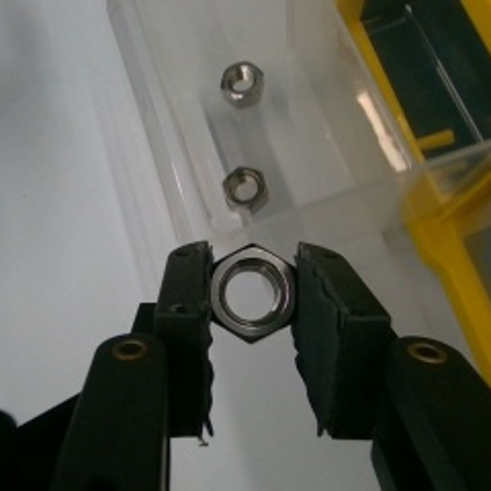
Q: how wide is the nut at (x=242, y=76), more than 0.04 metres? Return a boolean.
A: False
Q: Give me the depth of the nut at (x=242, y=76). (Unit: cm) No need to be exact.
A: 23 centimetres from the camera.
